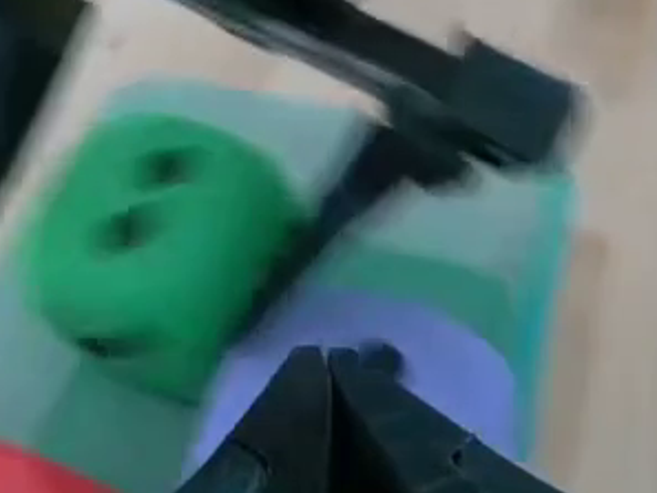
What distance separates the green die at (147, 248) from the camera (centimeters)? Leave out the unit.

20.4

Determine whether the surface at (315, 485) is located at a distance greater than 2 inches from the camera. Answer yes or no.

Yes.

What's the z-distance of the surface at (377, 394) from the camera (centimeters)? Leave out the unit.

9.0

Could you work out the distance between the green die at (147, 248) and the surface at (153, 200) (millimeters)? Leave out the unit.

16

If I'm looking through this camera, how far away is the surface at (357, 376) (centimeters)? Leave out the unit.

9.6

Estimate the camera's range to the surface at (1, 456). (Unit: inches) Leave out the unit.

6.9

